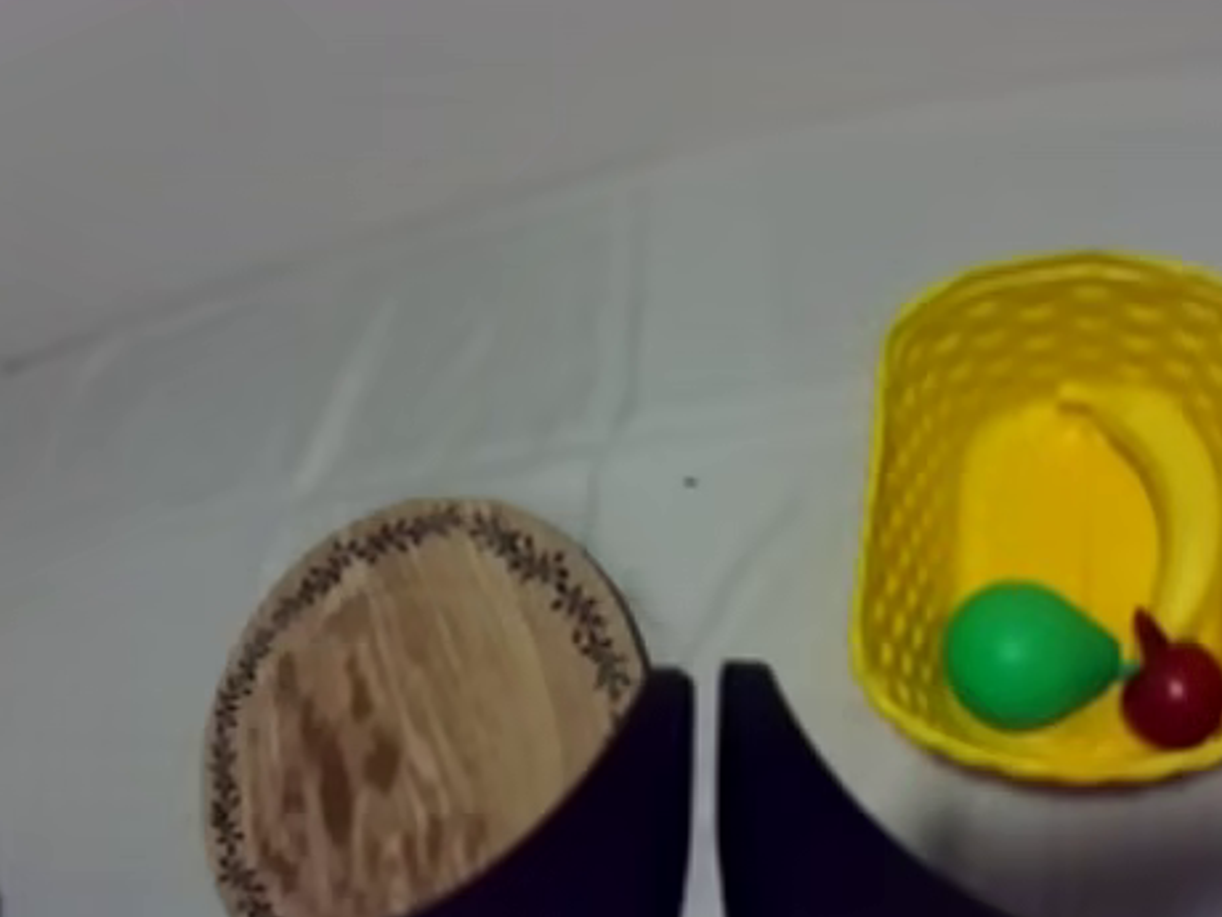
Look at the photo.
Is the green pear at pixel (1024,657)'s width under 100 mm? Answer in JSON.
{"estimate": true}
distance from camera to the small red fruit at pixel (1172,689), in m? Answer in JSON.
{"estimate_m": 0.389}
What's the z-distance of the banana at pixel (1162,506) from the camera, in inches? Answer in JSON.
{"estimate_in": 17.6}
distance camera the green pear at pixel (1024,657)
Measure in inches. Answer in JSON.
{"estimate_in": 15.7}
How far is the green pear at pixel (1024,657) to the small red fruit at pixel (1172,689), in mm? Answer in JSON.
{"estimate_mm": 65}
